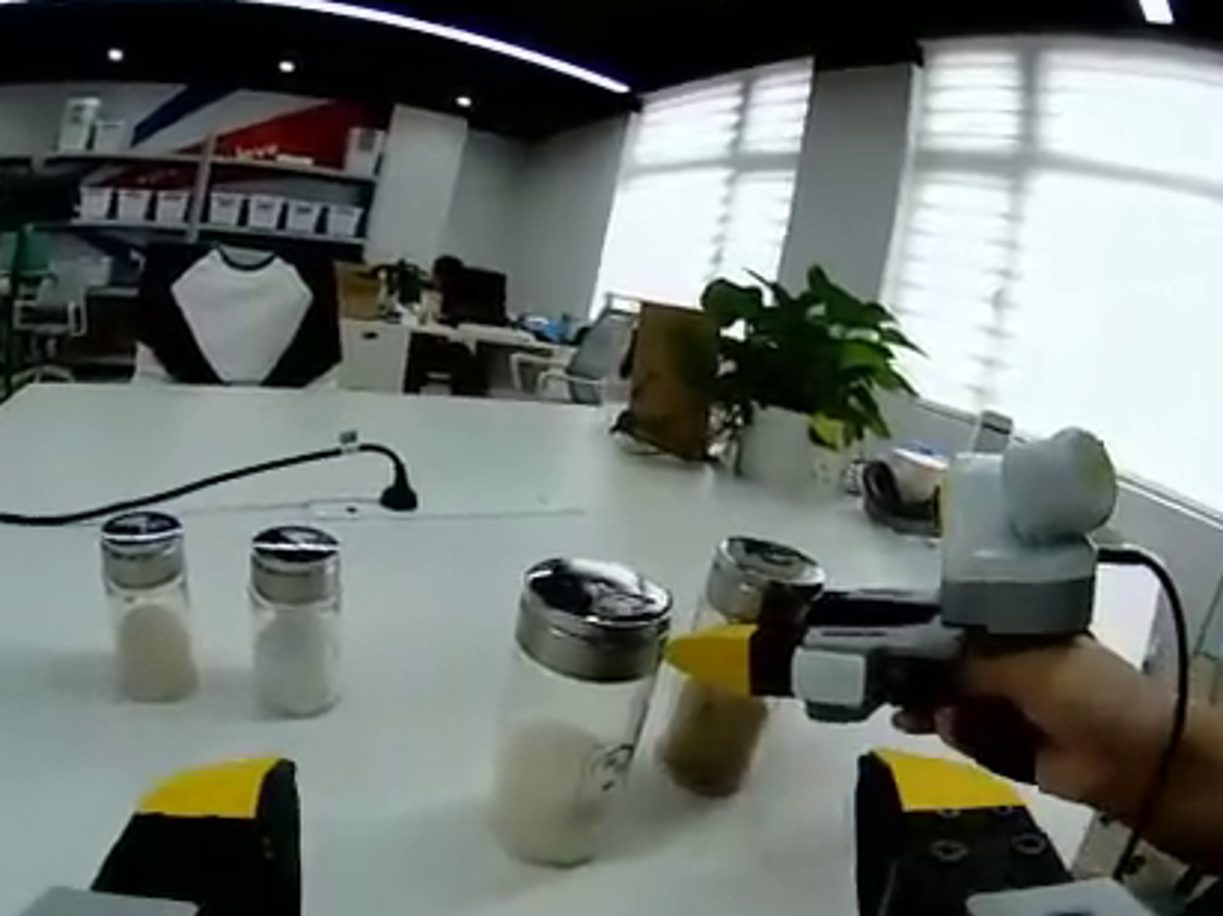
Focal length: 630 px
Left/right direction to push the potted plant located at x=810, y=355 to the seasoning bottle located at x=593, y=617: left.
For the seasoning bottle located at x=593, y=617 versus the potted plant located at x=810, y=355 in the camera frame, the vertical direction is down.
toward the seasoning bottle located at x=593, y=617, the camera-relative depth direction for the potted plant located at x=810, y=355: closer
